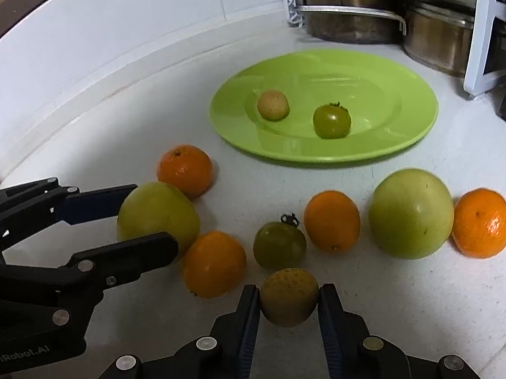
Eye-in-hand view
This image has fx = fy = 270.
Is the large pale green round fruit at (411, 220) lost if only the left half of the frame is kept?
(1) yes
(2) no
(1) yes
After spinning the image a half circle, would the oval orange fruit at (331, 221) lie right or left of centre?
(1) right
(2) left
(2) left
If the large yellow-green fruit at (158, 215) is towed to the left on screen, is it being pulled toward the orange mandarin at (482, 223)?
(1) yes
(2) no
(2) no
If the oval orange fruit at (331, 221) is pushed straight away from the large yellow-green fruit at (158, 215), which way does the oval orange fruit at (331, 221) slide in the image, right or left?
(1) left
(2) right
(2) right
